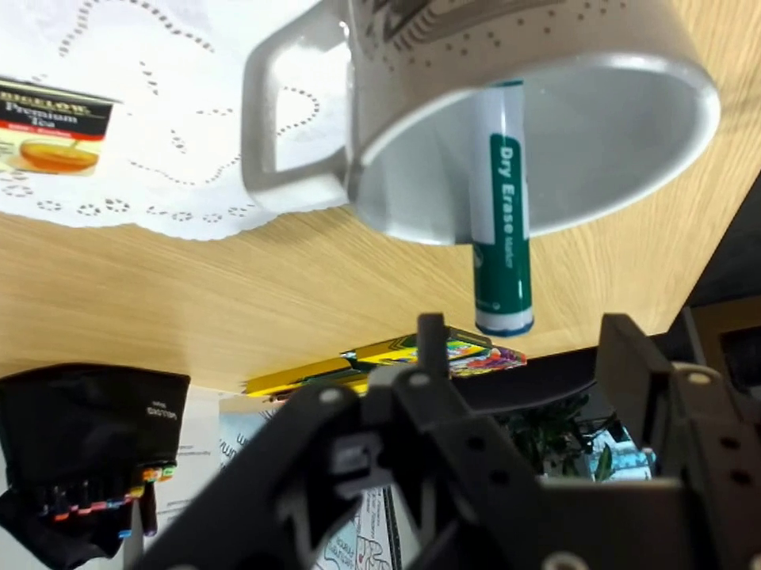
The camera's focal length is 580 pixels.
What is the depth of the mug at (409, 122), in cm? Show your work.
Physical size ≈ 12.6 cm
Endpoints: (242, 122), (718, 122)
Size in pixels = 718 - 242 = 476 px
Distance = focal length · physical size / size in pixels = 580 · 12.6 / 476 = 15.4 cm
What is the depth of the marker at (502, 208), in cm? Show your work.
Physical size ≈ 1.7 cm
Endpoints: (471, 210), (528, 208)
Size in pixels = √((528 - 471)² + (210 - 208)²) = 57 px
Distance = focal length · physical size / size in pixels = 580 · 1.7 / 57 = 17.3 cm
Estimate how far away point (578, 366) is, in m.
1.226
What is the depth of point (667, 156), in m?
0.155
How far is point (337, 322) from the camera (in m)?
0.629
